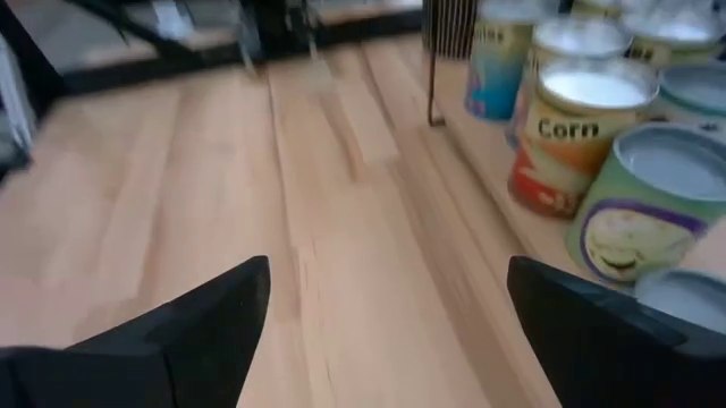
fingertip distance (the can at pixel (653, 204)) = 17 centimeters.
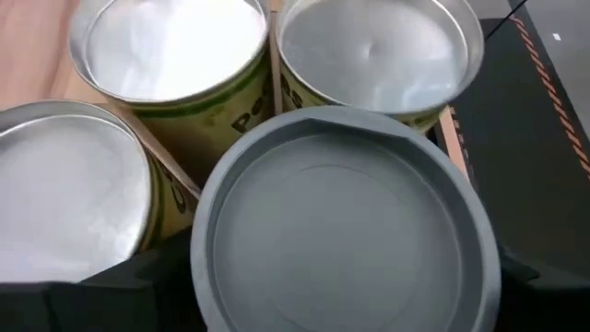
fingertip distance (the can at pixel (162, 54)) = 8 centimeters.
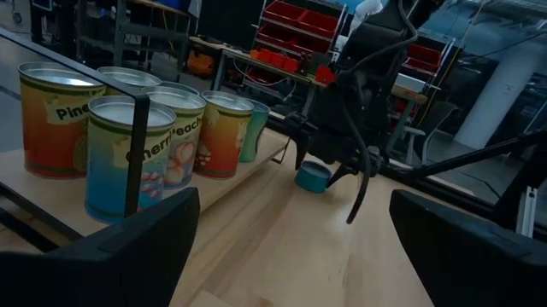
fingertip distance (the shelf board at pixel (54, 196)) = 26 centimeters.
